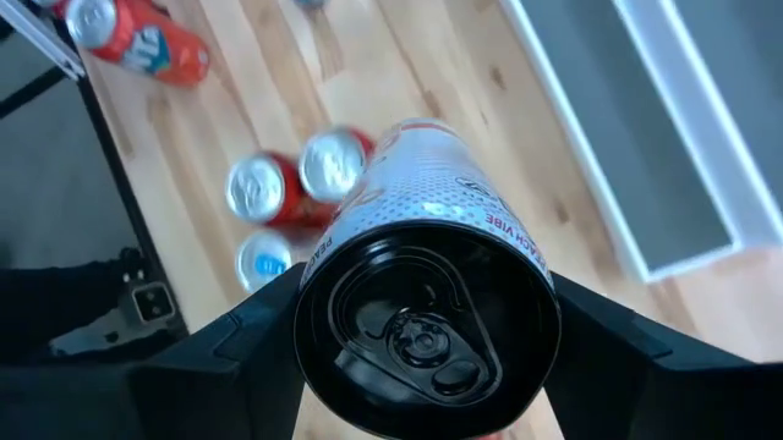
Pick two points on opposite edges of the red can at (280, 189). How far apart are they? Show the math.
Real size ≈ 5.6 cm
Edge pixels: (280, 224), (281, 156)
Size in pixels = √((281 - 280)² + (224 - 156)²) = 68 px
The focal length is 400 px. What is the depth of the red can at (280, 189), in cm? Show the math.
Depth = focal length · real size / size in pixels = 400 · 5.6 / 68 = 32.9 cm
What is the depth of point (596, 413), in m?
0.07
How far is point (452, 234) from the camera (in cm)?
7.8
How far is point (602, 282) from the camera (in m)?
0.37
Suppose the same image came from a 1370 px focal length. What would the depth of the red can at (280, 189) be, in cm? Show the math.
Depth = focal length · real size / size in pixels = 1370 · 5.6 / 68 = 112.8 cm
